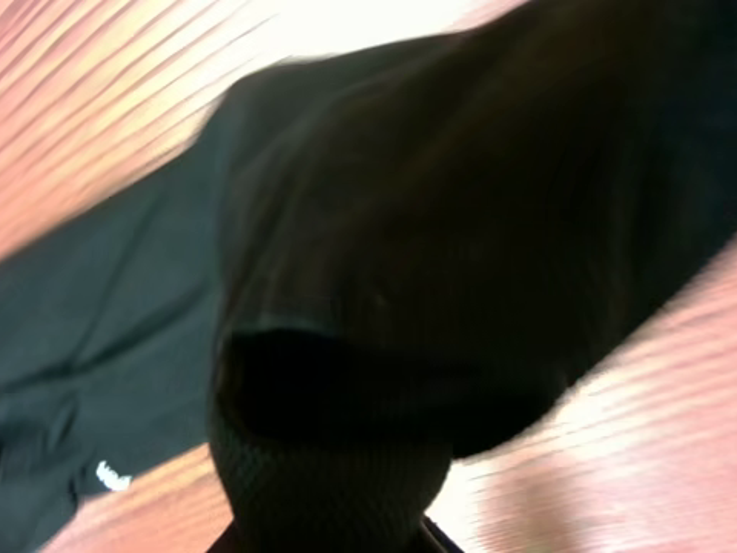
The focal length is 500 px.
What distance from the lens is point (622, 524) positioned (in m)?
0.316

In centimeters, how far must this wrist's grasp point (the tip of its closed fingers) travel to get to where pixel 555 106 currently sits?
17.5

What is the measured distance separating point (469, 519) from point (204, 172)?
0.268 meters

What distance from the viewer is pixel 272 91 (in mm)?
234

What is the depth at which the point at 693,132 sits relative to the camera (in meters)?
0.222

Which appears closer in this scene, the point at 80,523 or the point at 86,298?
the point at 86,298

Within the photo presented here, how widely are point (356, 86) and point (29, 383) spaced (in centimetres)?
26.0

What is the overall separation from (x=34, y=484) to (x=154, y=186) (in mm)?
217

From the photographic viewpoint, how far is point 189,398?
0.968 feet

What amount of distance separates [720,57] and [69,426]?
1.269 feet

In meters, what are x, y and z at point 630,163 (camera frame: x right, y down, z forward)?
(0.108, -0.047, 0.216)

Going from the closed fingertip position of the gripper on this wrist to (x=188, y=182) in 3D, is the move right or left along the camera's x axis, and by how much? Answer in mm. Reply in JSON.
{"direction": "left", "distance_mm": 86}

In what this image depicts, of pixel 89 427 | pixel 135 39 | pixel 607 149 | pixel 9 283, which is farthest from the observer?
pixel 89 427

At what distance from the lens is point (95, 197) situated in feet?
0.868

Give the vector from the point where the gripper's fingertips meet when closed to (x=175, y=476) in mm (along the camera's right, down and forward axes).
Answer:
(-126, 105, 241)

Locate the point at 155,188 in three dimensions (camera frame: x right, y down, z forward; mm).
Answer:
(-114, -47, 256)

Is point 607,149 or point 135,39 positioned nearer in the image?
point 607,149

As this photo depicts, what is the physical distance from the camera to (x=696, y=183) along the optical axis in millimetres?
230

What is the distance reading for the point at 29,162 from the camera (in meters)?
0.260

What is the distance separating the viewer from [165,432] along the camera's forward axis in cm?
30.7

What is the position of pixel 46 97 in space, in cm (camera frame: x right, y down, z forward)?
(-16.9, -9.4, 24.6)

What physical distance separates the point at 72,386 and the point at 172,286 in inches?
3.75

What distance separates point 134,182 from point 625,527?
35.4 centimetres

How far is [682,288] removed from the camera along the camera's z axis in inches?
10.16

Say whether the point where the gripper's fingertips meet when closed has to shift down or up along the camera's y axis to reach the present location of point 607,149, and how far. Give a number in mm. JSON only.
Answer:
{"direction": "up", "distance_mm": 86}

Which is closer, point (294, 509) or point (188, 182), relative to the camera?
point (294, 509)

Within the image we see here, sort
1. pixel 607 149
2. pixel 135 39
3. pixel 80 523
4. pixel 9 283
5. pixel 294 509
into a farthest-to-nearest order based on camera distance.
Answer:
pixel 80 523, pixel 9 283, pixel 135 39, pixel 607 149, pixel 294 509
